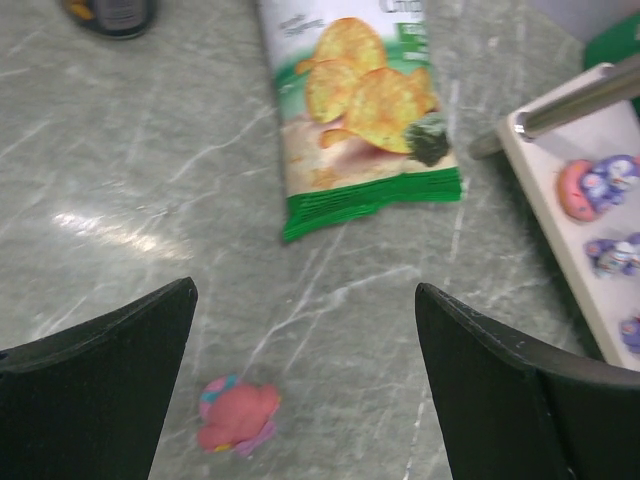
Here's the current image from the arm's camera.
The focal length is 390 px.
From the fingertips, the nearer of the dark metal can and the chip bag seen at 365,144 is the chip bag.
The scene depth at the pink toy seen at 236,409 is 0.26 meters.
In this image, the pink toy seen at 236,409 sits on the gripper's left.
